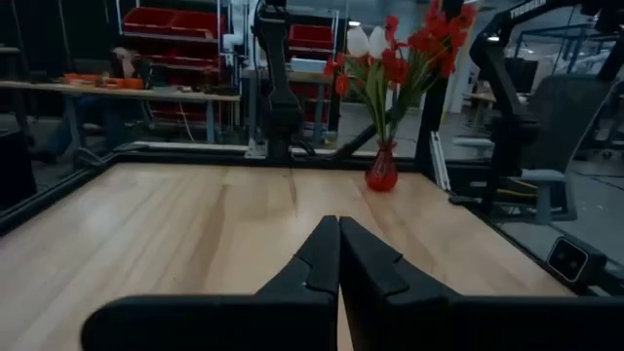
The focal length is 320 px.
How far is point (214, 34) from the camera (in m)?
3.492
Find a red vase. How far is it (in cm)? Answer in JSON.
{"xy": [380, 169], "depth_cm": 66.0}
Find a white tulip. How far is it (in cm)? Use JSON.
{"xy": [360, 42], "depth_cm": 49.7}
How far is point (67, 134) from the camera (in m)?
3.125
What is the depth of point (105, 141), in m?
3.052
